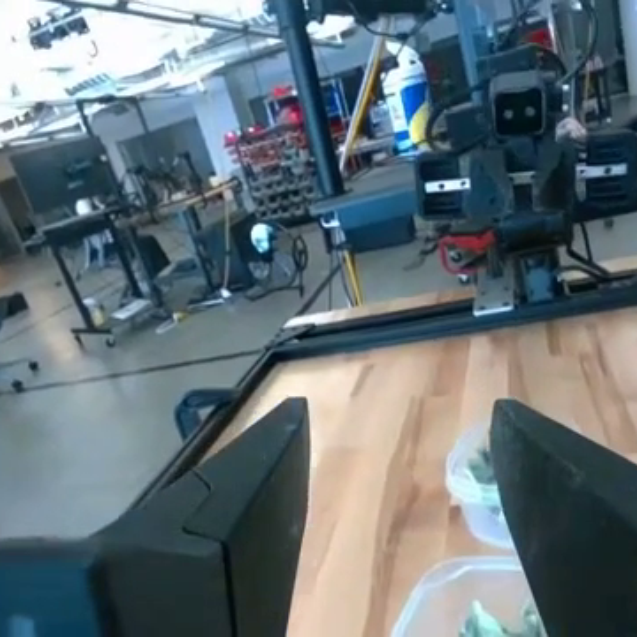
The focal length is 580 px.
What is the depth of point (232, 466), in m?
0.076
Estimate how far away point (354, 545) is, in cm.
41.8
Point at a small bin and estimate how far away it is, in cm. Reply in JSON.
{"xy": [476, 496], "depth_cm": 35.2}
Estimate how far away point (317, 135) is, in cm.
107.3
